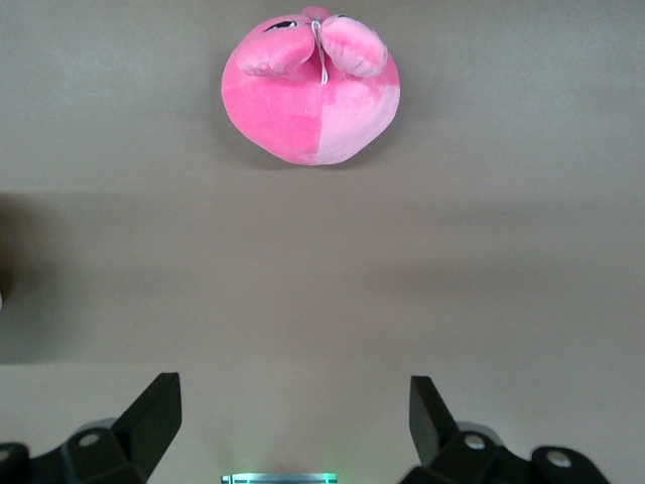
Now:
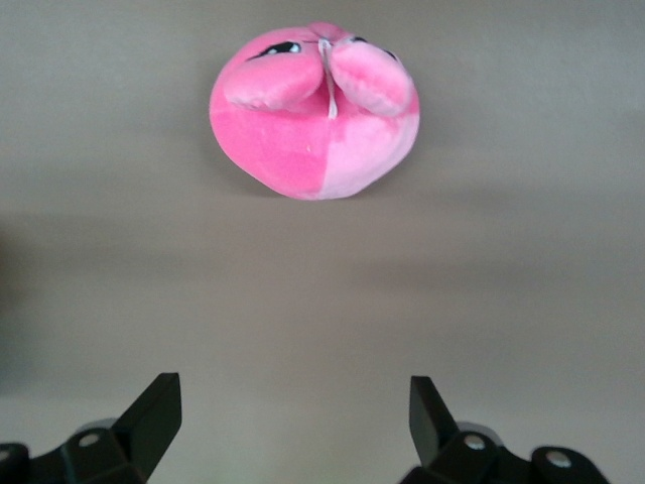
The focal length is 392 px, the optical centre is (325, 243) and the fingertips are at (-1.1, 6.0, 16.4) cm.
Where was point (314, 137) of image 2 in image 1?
[310, 100]
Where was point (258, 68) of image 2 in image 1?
[264, 38]
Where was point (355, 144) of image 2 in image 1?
[344, 106]
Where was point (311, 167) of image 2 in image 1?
[309, 127]
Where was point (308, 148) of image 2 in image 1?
[306, 110]
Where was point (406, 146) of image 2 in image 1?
[390, 114]
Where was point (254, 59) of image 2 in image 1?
[261, 34]
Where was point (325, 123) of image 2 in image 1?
[318, 88]
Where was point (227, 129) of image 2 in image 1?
[237, 102]
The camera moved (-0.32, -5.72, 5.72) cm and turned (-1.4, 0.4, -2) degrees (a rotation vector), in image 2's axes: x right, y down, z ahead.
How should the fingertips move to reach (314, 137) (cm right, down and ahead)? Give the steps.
Match in image 1: (310, 100)
Lens distortion: small
With the camera's turn undone = (310, 100) rotated by (1.4, -0.4, 2) degrees = (312, 89)
Shift in y = 89 - 137 = -48 px
Pixels from centre = 89 - 243 = -154 px
Depth = (focal length × move down - pixels from centre × move ahead) / shift = (392 × (-5.72) - (-154) × 5.72) / (-48) = (-2242.24 - (-880.88)) / (-48) = -1361.36 / (-48) = 28.4 cm
Right of the camera = (x - centre x) × depth / focal length = (314 - 325) × 28.4 / 392 = -0.8 cm
Down from the camera = (y - centre y) × depth / focal length = (137 - 243) × 28.4 / 392 = -7.7 cm
Offset = (right, down, depth) - fingertips = (-0.8, -7.7, 28.4) - (-1.1, 6.0, 16.4) = (0.3, -13.7, 12.0) cm
Is that point where the fingertips would close? no
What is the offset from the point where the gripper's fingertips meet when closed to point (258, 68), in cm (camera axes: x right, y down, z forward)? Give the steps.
Match in image 1: (264, 38)
Lens distortion: small
With the camera's turn undone = (264, 38) rotated by (1.4, -0.4, 2) degrees = (268, 23)
Shift in y = 23 - 68 = -45 px
Pixels from centre = 23 - 243 = -220 px
Depth = (focal length × move down - pixels from centre × move ahead) / shift = (392 × (-5.72) - (-220) × 5.72) / (-45) = (-2242.24 - (-1258.4)) / (-45) = -983.84 / (-45) = 21.9 cm
Right of the camera ≈ -3.7 cm
Down from the camera ≈ -9.9 cm
Offset = (right, down, depth) - fingertips = (-3.7, -9.9, 21.9) - (-1.1, 6.0, 16.4) = (-2.6, -15.9, 5.5) cm
Is that point where the fingertips would close? no
